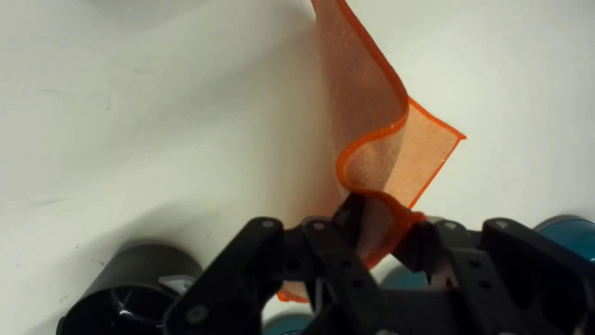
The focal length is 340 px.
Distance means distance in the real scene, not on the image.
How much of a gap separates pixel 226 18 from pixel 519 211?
0.40 metres

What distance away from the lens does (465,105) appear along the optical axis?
0.37 m

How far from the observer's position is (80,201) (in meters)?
0.34

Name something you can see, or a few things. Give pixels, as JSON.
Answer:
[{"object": "towel", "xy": [365, 88]}]

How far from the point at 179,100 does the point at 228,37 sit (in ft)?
0.25

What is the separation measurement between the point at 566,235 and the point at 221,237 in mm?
404

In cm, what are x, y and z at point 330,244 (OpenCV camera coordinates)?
(1.1, 2.5, 11.4)

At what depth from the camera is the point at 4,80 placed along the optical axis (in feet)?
0.98

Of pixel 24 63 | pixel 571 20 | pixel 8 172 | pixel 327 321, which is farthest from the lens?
pixel 571 20

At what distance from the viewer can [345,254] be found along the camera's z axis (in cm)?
10.2

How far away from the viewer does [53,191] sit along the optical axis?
33.1cm

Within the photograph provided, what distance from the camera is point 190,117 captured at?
33.0 cm

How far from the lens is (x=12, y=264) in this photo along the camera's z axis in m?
0.34

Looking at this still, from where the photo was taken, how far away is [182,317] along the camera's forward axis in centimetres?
8.3

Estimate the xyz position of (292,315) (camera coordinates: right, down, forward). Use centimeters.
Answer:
(-0.8, 17.1, 39.8)

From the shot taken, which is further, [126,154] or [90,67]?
[126,154]

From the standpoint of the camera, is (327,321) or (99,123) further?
(99,123)

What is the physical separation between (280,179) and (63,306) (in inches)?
10.55
